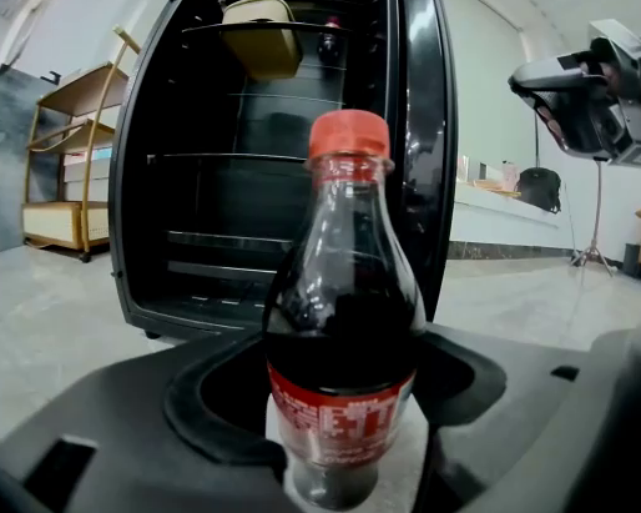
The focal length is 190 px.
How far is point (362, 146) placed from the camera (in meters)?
0.084

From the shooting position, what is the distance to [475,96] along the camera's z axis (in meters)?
0.785

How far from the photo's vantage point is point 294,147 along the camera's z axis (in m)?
0.444

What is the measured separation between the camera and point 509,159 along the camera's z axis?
925mm

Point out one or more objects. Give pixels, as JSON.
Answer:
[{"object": "tan container", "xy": [257, 33]}]

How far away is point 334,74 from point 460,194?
0.772 metres

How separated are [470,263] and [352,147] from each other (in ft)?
3.349

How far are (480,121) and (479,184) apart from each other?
0.523 meters

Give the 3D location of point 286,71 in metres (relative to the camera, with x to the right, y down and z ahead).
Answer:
(-0.076, -0.348, 0.262)

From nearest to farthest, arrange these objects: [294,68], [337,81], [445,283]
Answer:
[294,68], [337,81], [445,283]

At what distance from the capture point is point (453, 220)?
77.1cm

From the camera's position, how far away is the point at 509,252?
0.884m

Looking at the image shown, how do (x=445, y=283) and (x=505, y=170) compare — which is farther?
(x=505, y=170)

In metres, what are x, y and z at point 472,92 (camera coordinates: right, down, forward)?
(1.046, -1.134, 0.777)

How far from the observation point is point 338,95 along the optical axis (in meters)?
0.403

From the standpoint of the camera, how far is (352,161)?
0.284 feet

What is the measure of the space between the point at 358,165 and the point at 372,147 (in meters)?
0.012

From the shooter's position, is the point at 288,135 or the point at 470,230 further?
the point at 470,230
